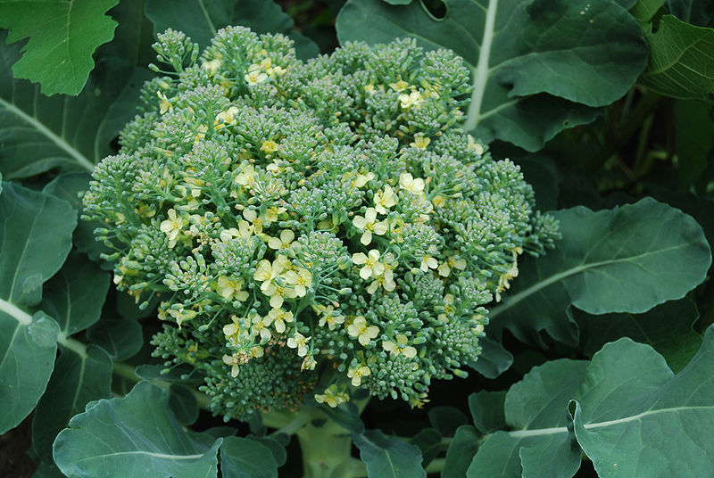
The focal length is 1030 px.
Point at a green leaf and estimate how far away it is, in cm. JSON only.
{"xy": [647, 331], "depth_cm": 43.7}
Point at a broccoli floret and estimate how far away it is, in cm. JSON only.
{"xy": [312, 219], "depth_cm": 35.1}
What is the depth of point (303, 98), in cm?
39.9
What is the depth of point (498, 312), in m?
0.450
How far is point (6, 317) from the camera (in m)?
0.404
